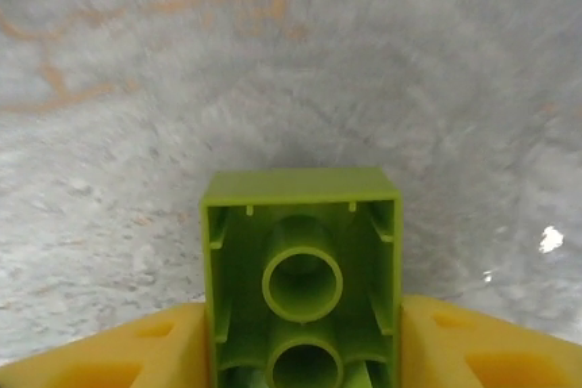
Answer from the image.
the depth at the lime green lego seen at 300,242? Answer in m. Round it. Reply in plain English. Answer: Around 0.09m.
